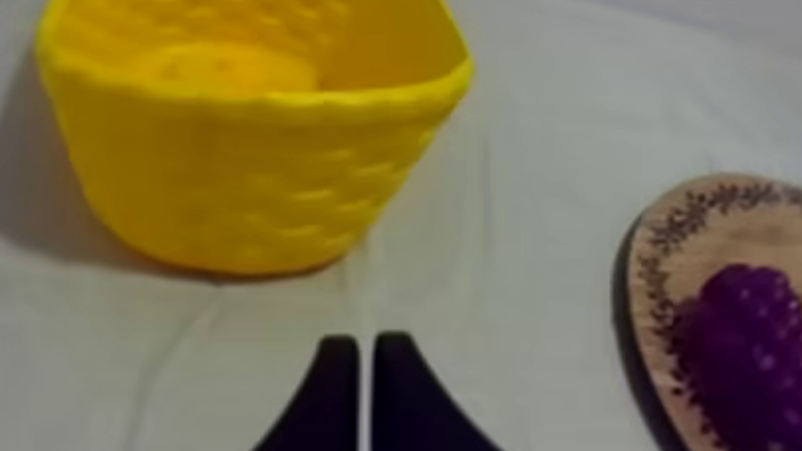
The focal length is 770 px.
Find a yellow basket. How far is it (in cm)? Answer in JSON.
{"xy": [255, 60], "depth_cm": 50.4}
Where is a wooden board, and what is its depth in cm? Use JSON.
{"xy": [733, 217], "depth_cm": 47.8}
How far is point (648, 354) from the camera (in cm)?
37.5
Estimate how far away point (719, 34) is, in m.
0.736
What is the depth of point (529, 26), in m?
0.649
